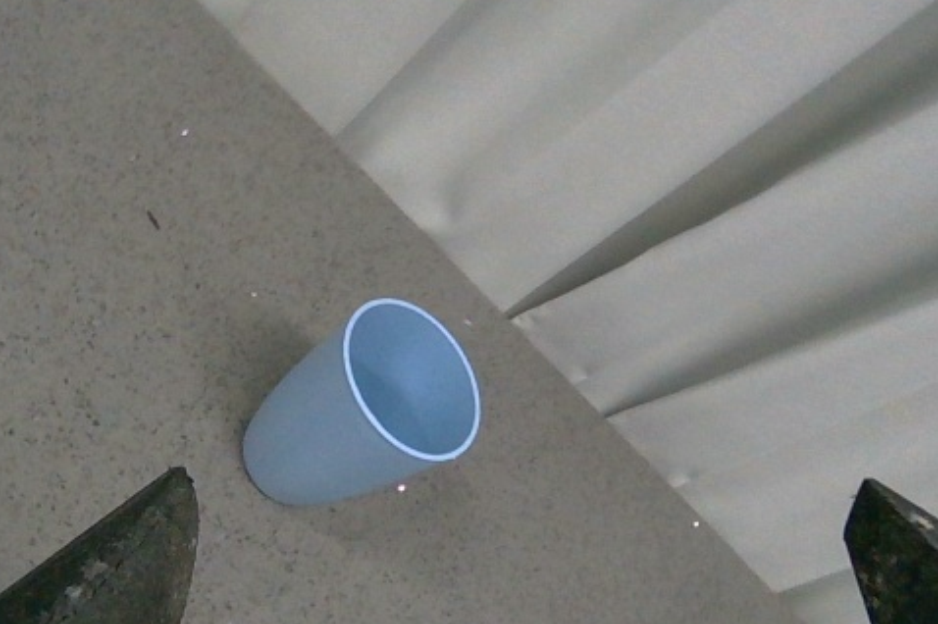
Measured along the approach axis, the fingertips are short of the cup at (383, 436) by 7 in.
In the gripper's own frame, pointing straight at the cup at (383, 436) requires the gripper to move down.
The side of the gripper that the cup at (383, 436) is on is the left.
